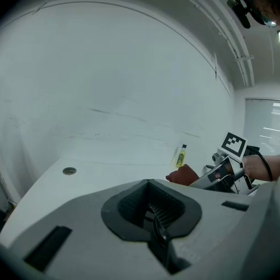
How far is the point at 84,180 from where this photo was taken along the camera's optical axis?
0.31m

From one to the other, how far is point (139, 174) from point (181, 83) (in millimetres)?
768

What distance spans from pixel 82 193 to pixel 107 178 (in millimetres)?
139

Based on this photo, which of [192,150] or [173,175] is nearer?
[173,175]

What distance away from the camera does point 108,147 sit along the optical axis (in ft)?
1.59

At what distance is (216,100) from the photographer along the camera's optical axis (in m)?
0.81

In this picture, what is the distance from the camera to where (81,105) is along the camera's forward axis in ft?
1.26

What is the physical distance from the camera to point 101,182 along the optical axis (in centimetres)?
33.0

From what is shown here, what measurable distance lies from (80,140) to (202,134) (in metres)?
1.12

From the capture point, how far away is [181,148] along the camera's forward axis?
649 millimetres

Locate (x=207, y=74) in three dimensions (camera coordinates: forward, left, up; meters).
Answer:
(0.659, -0.809, 0.806)

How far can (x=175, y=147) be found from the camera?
2.212ft

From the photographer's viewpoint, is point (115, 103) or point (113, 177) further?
point (115, 103)

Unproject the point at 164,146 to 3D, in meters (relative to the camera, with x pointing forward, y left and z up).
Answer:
(0.628, -0.195, -0.050)

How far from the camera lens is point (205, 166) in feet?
3.22

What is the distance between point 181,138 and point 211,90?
824mm

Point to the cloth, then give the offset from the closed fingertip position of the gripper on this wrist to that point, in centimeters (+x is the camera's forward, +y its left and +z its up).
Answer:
[183,175], offset (9.5, -10.5, -4.8)

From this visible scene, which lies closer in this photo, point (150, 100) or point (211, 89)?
point (150, 100)
